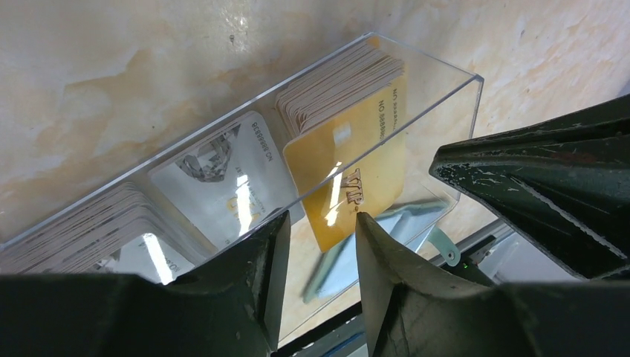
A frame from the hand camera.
<question>Tell me how far into the scene pixel (258, 317) sits, measured from the camera. Give it in inches.</question>
<answer>3.1</answer>
<question>From where the camera stands, is pixel (134, 190) or pixel (484, 219) closer?</question>
<answer>pixel (134, 190)</answer>
<question>Pixel (338, 45) and pixel (338, 248): which of them is farther from the lens?</question>
<answer>pixel (338, 248)</answer>
<question>Estimate the distance from the camera to pixel (113, 25). Give it in inches.</question>
<answer>4.0</answer>
<question>Measure how far pixel (484, 219) and pixel (134, 190) are from each other. Give it in inches.</question>
<answer>19.1</answer>
<question>Camera distance of pixel (284, 76), in inches?</question>
<answer>5.8</answer>
